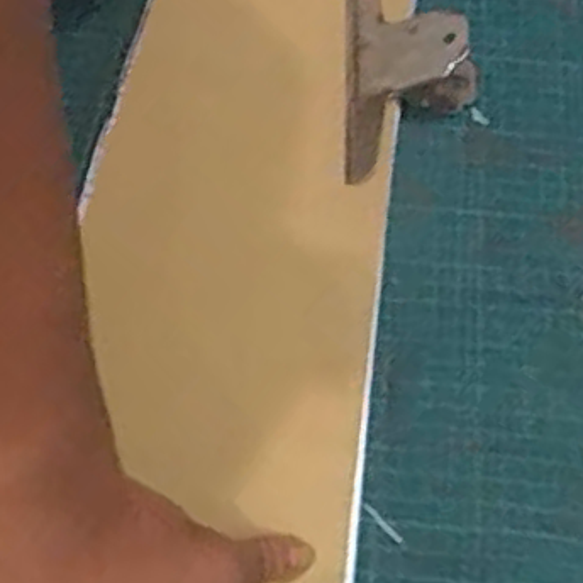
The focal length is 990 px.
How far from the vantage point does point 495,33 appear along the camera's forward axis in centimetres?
53.5

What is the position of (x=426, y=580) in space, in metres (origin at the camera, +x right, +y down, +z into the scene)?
(0.052, 0.109, 0.399)

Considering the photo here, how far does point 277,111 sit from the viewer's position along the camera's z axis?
50.3 centimetres

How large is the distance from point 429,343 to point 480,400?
34mm

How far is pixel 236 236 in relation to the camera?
1.513 feet

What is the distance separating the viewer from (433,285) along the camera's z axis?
0.459 metres

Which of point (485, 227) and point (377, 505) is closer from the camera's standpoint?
point (377, 505)

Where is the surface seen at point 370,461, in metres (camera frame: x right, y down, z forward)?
(0.033, 0.068, 0.420)

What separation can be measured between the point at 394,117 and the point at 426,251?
0.071 meters

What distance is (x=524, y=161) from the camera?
491 millimetres

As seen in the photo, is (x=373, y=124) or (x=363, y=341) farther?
(x=373, y=124)

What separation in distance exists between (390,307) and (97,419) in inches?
7.74

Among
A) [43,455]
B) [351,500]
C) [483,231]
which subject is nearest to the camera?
[43,455]

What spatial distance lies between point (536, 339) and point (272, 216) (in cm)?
13.2

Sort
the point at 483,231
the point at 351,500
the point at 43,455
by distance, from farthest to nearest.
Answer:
1. the point at 483,231
2. the point at 351,500
3. the point at 43,455

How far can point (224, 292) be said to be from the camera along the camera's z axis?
44.5 centimetres

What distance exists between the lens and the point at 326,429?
1.365 feet

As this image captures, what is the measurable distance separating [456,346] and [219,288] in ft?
0.357

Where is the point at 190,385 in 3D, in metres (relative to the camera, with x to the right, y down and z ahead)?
(-0.042, 0.038, 0.428)

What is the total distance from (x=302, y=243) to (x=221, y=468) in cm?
10.4

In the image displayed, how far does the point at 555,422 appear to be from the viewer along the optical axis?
1.409 ft

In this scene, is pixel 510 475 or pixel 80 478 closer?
pixel 80 478

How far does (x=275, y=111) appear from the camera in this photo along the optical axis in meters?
0.503
